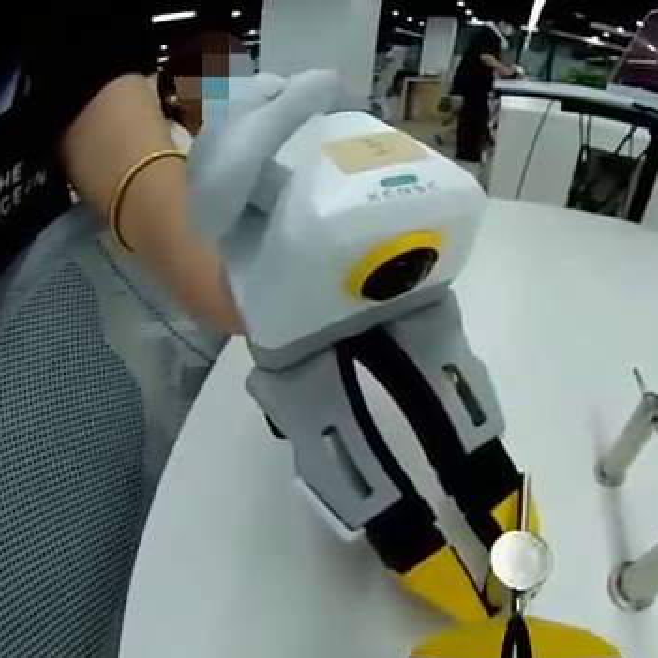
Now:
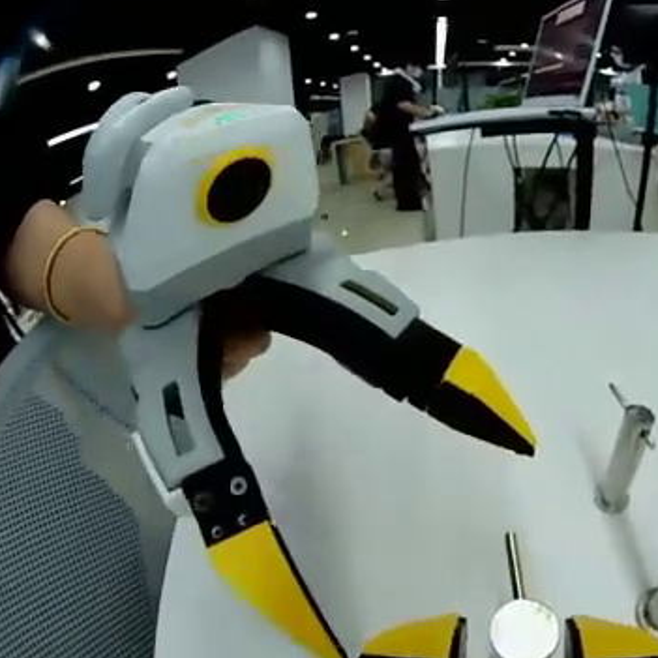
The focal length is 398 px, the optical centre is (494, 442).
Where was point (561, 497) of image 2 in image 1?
[565, 461]
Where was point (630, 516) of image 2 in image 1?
[623, 493]
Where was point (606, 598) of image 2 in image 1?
[586, 560]
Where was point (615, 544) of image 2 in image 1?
[605, 514]
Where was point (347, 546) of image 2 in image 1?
hidden
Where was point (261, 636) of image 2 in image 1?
[260, 530]
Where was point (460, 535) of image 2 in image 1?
hidden
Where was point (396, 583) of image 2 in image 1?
hidden
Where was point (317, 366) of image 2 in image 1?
hidden
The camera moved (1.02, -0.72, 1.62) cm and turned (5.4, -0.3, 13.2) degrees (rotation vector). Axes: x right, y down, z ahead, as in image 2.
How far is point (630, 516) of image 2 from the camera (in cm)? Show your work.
In image 1: (623, 493)
Lens distortion: too large to triangulate
Depth ≈ 19.4 cm
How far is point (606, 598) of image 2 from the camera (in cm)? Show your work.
In image 1: (586, 560)
Lens distortion: too large to triangulate
Depth ≈ 16.5 cm
